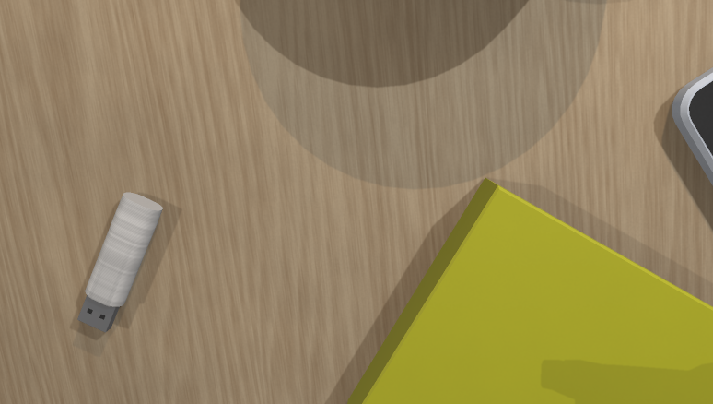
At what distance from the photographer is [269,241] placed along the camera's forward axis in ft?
0.647

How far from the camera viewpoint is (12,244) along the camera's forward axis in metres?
0.201

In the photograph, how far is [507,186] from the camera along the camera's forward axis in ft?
0.623

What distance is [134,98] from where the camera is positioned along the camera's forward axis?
7.45 inches

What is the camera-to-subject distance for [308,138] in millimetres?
190

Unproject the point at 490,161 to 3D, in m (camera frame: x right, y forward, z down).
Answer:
(0.048, 0.189, -0.015)

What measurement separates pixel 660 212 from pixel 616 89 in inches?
1.87

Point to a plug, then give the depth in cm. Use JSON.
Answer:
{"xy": [119, 259], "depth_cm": 19.0}

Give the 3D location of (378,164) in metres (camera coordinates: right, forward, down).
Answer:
(0.008, 0.190, -0.014)

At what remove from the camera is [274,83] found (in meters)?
0.186

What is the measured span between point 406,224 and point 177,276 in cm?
9.1

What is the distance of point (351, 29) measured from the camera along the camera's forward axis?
18.2 cm

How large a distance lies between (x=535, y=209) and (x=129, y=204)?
14.1 cm

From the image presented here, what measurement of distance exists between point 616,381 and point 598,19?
123 millimetres

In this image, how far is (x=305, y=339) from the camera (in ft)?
0.668
